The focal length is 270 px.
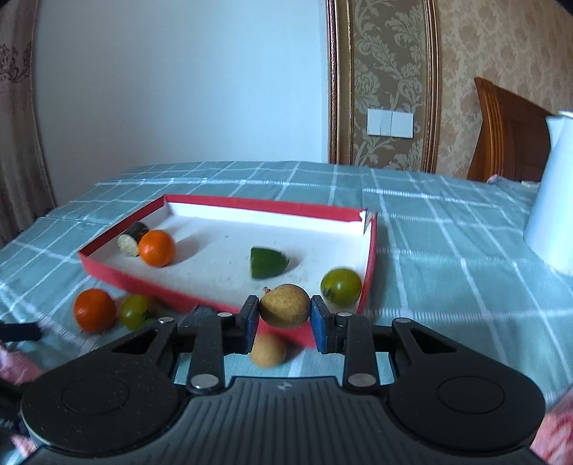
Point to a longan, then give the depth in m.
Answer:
[285,306], 0.132 m

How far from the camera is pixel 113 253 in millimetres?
300

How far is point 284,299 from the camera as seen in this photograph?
0.134 metres

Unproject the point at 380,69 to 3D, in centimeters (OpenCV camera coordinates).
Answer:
(31.0, -54.0, 69.0)

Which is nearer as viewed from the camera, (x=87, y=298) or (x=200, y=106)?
(x=87, y=298)

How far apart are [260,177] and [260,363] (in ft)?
1.458

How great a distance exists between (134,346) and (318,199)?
0.395 metres

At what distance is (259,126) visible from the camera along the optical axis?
0.857 m

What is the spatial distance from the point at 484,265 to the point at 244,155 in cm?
81.8

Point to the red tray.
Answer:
(107, 275)

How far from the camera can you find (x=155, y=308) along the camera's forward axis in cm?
20.3

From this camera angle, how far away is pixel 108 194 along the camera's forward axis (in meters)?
0.528

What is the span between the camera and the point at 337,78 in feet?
2.284

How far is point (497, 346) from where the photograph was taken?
162mm

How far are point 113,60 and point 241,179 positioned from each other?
784 millimetres

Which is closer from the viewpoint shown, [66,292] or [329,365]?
[329,365]

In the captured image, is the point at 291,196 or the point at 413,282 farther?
the point at 291,196

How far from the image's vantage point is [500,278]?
0.237 m

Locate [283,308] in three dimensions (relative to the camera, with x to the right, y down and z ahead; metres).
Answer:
(0.000, 0.035, 0.131)
